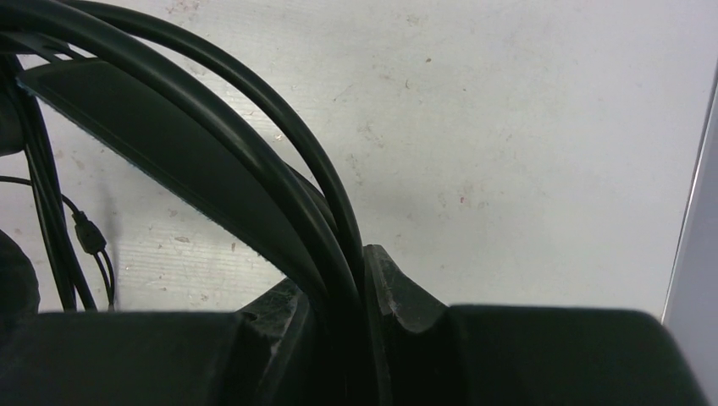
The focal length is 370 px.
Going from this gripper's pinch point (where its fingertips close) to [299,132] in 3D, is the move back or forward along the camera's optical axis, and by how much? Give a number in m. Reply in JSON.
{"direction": "back", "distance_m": 0.048}

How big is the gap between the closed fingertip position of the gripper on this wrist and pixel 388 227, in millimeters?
192

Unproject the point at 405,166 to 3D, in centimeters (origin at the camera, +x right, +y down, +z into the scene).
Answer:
(4.5, -3.3, 33.5)

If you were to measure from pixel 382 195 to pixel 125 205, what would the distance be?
0.216m

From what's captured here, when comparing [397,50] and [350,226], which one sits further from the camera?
[397,50]

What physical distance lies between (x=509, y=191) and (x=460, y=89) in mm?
109

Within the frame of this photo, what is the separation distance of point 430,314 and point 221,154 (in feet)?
0.181

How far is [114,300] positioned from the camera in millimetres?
306

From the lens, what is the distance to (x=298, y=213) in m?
0.081

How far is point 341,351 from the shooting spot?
0.314 ft

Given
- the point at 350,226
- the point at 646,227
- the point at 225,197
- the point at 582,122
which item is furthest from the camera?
the point at 646,227

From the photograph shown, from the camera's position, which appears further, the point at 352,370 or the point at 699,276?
the point at 699,276

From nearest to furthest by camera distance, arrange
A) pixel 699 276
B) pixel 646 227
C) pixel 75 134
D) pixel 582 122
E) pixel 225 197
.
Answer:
pixel 225 197 → pixel 75 134 → pixel 582 122 → pixel 646 227 → pixel 699 276

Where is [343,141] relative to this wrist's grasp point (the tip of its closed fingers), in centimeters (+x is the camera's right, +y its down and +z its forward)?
(-0.8, -7.1, 17.3)

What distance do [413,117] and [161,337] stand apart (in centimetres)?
31.9

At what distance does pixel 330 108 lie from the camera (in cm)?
31.7

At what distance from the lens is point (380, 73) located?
0.320 metres

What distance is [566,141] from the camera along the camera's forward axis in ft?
1.176

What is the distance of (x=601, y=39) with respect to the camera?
0.352 m

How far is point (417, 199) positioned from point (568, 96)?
180 millimetres

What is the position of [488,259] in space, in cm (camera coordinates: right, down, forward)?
(12.9, 5.6, 36.0)

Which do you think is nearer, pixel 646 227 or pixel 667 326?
pixel 646 227

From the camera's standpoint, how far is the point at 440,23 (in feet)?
1.063

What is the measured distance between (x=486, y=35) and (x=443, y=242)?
19.4cm

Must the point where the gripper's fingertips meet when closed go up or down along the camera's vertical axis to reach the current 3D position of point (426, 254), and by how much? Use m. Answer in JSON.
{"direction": "down", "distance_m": 0.031}

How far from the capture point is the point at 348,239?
10.4cm

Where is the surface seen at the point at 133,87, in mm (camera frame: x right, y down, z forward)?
(-47, -24, 77)
